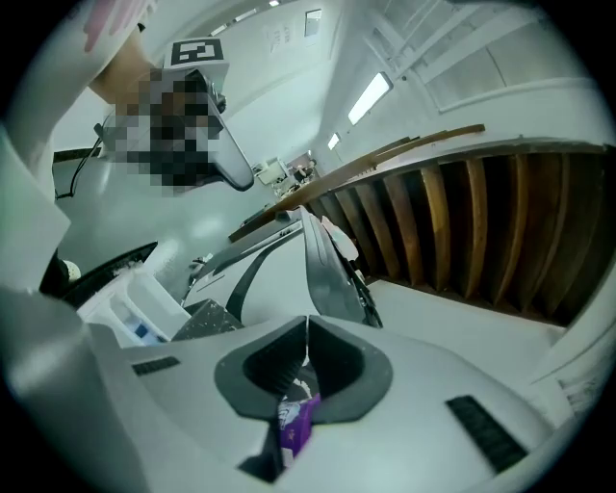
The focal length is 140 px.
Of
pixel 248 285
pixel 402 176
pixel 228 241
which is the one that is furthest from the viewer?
pixel 228 241

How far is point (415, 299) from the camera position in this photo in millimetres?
1219

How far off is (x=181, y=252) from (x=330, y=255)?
48.89 inches

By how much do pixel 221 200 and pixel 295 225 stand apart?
5.785 feet

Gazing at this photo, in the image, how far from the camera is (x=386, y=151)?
1.171 metres

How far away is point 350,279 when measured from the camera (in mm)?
560

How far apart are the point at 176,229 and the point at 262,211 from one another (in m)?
1.040

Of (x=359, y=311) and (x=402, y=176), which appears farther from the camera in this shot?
(x=402, y=176)

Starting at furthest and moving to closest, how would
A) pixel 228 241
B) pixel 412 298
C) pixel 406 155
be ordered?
pixel 228 241
pixel 412 298
pixel 406 155

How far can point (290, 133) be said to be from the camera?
9.027ft

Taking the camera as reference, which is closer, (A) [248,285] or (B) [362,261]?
(A) [248,285]

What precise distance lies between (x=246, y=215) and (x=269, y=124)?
5.338 ft

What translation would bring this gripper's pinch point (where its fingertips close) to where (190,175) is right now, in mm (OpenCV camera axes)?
(-127, -130, 24)

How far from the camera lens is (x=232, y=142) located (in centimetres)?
11.7

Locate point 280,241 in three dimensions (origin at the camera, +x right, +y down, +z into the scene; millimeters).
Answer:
(-113, -8, 604)

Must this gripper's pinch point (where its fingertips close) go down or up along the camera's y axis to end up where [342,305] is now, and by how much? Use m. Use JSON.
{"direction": "down", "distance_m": 0.156}

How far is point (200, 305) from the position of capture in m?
0.237

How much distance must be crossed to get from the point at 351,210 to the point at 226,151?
147.0cm

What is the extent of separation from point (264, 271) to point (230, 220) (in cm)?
165.1

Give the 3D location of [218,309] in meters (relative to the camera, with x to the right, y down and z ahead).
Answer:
(-0.178, 0.134, 0.252)

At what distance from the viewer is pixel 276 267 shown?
0.515m

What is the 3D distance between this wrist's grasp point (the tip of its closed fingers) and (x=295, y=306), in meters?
0.371

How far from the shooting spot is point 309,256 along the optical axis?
1.582 ft

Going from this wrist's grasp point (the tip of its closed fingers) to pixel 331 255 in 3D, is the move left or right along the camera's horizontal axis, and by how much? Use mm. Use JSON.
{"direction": "right", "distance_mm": 95}

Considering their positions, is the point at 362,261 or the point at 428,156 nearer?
the point at 428,156

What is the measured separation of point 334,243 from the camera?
0.664m

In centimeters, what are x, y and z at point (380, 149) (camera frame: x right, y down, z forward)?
(73.2, -93.7, 122.4)
